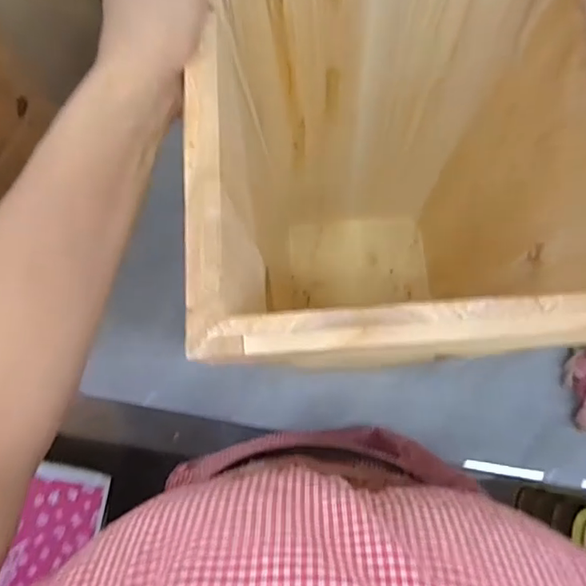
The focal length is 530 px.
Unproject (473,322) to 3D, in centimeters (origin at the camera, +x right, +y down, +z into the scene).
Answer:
(8.7, 1.3, 25.4)

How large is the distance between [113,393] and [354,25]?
1.733ft

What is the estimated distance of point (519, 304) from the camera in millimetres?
253

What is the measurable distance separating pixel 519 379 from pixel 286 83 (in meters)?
0.49

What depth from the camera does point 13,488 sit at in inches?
10.67

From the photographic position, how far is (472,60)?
1.340 feet

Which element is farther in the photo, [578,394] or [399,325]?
[578,394]

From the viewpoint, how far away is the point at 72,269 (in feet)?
0.90

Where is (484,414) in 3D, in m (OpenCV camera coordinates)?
(0.251, 0.156, 0.700)

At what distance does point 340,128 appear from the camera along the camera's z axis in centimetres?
49.0

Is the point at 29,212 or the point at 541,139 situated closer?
the point at 29,212

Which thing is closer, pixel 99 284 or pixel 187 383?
pixel 99 284

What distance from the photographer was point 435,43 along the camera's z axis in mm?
388

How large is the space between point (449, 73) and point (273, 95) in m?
0.15

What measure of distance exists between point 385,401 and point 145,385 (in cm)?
30.9

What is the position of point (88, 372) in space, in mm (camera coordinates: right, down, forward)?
(-259, 98, 689)

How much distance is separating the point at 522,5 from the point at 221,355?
321 millimetres

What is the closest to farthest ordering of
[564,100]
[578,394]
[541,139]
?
[564,100]
[541,139]
[578,394]

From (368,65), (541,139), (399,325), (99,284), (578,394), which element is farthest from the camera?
(578,394)

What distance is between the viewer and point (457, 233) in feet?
1.84

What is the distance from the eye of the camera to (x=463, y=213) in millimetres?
537

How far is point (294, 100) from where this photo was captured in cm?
44.7

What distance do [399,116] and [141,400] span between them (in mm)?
468
